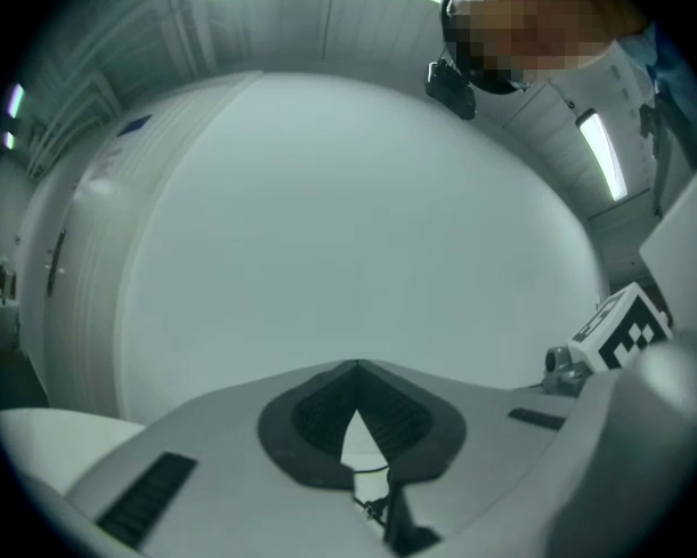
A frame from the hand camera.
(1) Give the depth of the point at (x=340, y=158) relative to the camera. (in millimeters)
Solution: 425 mm
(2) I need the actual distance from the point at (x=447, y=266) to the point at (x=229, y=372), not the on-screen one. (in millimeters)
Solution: 571 mm
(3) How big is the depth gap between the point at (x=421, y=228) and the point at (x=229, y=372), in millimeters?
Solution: 127 mm
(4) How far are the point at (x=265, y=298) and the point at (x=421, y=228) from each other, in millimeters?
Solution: 411 mm
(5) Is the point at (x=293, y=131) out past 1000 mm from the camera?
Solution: nope
